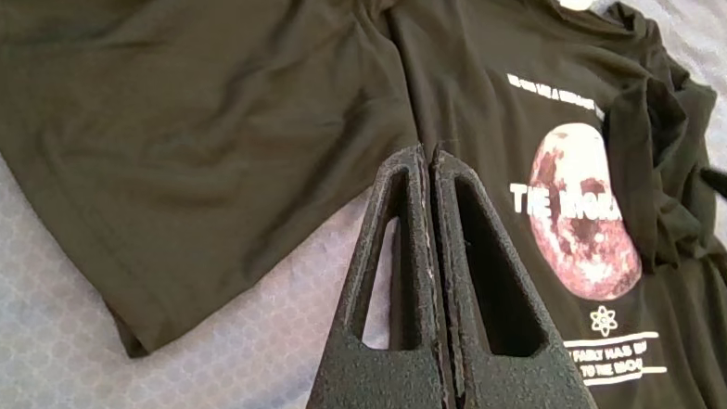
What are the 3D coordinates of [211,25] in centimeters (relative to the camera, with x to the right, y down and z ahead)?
(-7.4, -8.7, 29.1)

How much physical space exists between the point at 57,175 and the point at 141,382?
9.1 cm

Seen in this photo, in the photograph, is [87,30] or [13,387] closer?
[13,387]

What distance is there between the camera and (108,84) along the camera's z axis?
0.261m

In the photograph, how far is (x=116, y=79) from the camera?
262mm

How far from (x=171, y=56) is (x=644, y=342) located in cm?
38.9

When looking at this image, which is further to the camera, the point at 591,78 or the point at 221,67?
the point at 591,78

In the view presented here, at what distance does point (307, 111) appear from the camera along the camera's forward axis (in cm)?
32.0

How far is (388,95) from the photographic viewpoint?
0.351m

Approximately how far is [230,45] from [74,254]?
123 millimetres

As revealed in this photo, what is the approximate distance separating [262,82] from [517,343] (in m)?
0.238

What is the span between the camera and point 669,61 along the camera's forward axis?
23.36 inches

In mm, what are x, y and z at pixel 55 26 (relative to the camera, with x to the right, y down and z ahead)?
(-131, -76, 254)

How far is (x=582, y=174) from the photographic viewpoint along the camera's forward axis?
0.459 metres

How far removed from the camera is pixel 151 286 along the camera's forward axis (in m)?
0.255

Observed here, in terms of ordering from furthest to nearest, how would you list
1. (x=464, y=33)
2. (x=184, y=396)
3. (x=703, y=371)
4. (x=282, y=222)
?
(x=703, y=371) > (x=464, y=33) > (x=282, y=222) > (x=184, y=396)

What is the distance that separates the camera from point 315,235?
1.035 ft

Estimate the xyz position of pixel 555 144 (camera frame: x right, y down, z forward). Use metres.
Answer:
(0.145, -0.046, 0.451)

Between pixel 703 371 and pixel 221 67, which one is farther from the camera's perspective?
pixel 703 371

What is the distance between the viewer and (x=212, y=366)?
0.269 metres

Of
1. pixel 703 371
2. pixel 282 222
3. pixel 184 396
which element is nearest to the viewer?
pixel 184 396

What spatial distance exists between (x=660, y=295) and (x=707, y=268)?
94mm
